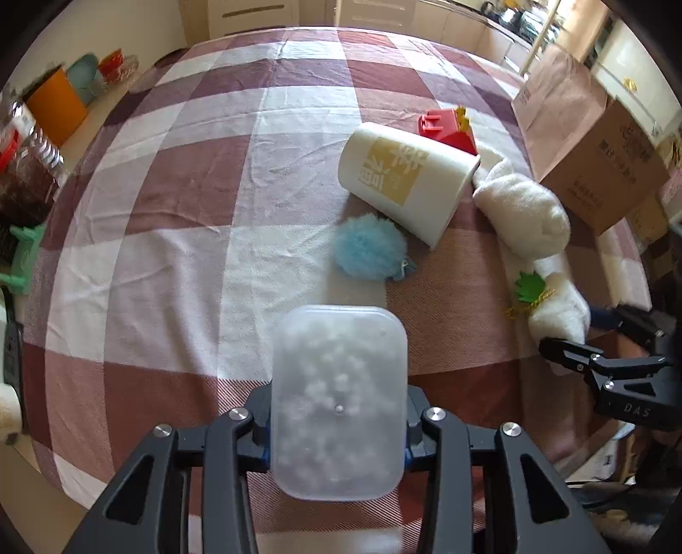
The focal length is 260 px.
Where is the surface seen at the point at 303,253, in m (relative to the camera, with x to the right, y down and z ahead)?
(-0.020, -0.024, 0.169)

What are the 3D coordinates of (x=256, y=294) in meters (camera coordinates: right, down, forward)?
(-0.048, 0.003, 0.157)

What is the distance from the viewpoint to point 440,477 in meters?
0.052

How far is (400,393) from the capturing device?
0.077 m

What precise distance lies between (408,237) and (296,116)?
0.167m

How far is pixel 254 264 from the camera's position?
0.534 ft

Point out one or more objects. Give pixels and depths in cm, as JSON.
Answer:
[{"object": "frosted plastic box", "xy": [339, 401], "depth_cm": 7.6}, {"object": "worktop", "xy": [171, 256], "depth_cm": 15.7}]

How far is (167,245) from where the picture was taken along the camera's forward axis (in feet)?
0.523

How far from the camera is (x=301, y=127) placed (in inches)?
8.25

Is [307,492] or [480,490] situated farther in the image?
[480,490]

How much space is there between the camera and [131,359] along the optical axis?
0.426ft

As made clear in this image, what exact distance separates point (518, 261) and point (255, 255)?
21.0 centimetres

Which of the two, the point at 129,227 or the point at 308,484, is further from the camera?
the point at 129,227

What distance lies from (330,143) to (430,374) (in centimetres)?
19.9

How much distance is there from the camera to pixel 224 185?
18.1 centimetres

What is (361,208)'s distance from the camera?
0.606 feet

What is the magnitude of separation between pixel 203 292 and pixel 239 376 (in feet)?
0.189

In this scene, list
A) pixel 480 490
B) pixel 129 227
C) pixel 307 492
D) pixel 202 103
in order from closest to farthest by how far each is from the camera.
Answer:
pixel 307 492 → pixel 480 490 → pixel 129 227 → pixel 202 103
